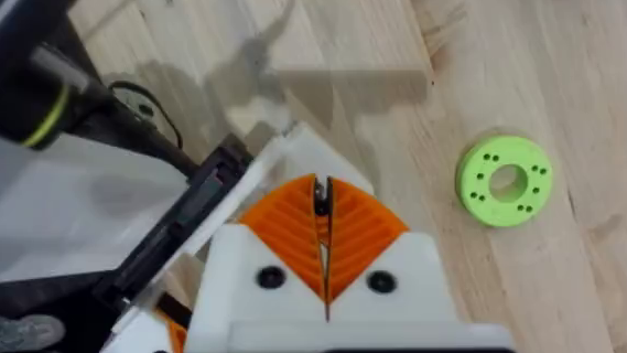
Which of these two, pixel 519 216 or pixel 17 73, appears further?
pixel 519 216

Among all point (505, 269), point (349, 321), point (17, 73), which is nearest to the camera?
point (17, 73)

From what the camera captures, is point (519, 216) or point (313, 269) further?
point (519, 216)

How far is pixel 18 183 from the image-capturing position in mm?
119

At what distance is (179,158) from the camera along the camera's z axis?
21.0 cm

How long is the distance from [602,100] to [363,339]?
1.332 feet

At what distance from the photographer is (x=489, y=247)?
0.416m

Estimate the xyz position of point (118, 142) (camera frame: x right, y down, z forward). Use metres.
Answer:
(-0.090, -0.016, 0.188)

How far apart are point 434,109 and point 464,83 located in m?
0.037

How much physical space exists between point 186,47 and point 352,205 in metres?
0.266

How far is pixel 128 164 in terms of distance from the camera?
0.163m

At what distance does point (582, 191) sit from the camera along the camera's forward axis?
0.405m

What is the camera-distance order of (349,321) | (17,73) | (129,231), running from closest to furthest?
(17,73) → (349,321) → (129,231)

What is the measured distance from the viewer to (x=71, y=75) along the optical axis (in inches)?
3.98

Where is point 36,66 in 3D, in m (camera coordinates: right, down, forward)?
(-0.062, -0.025, 0.091)

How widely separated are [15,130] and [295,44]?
0.302 m

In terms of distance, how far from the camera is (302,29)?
0.365 metres

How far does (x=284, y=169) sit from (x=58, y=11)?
0.129 metres

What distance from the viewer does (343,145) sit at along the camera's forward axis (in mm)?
389

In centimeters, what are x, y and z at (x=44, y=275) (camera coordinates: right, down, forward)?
(-10.3, 3.8, 15.7)

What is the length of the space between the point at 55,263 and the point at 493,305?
0.413 m

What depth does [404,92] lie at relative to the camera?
1.243ft
